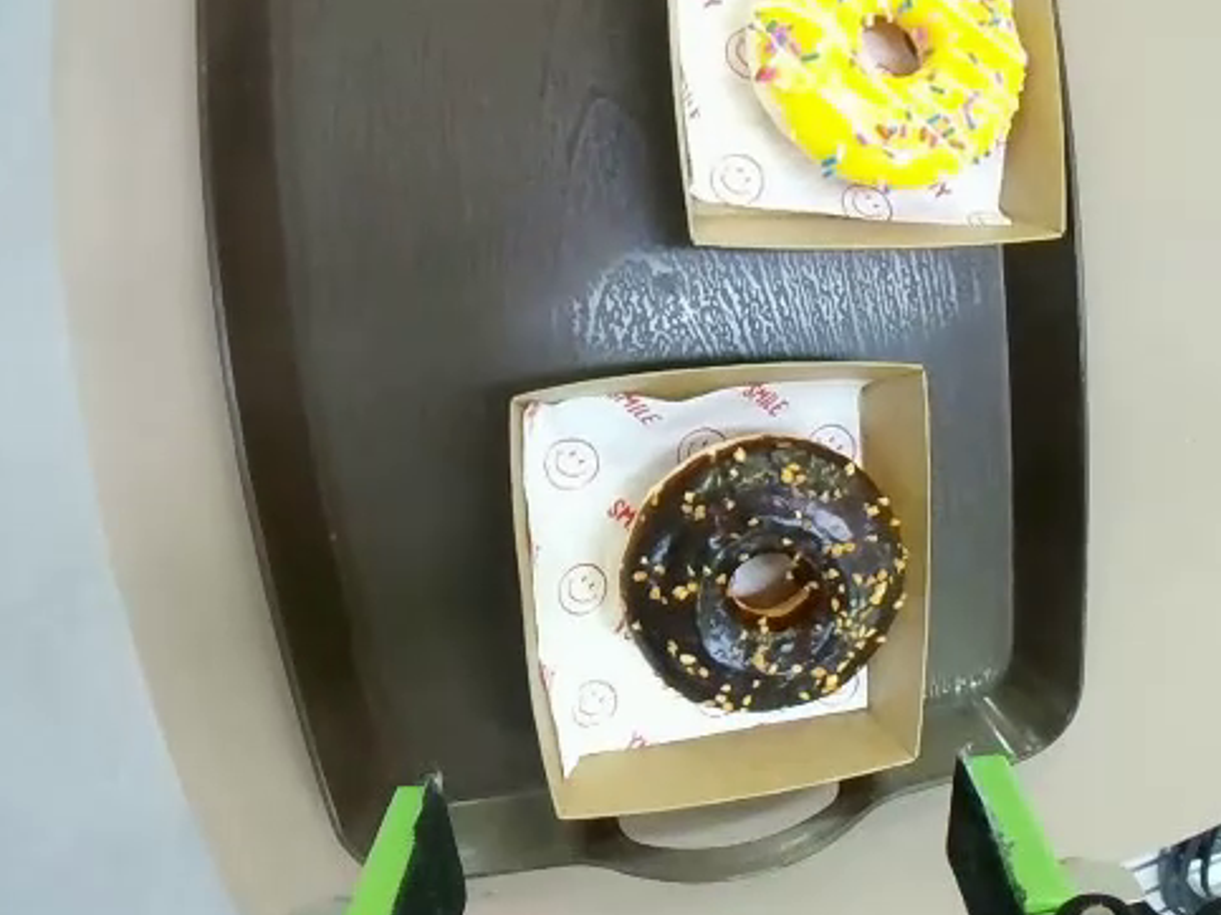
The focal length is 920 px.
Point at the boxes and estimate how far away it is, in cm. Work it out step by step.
Pixel: (906, 635)
Opposite edges: (713, 368), (749, 799)
Apparent span = √((749 − 713)² + (799 − 368)²) = 433 px
True span ≈ 14.7 cm
Distance from the camera = focal length × true span / apparent span = 920 × 14.7 / 433 = 31.2 cm
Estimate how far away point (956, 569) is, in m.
0.347
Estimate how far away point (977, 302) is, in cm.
32.5
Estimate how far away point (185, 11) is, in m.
0.241
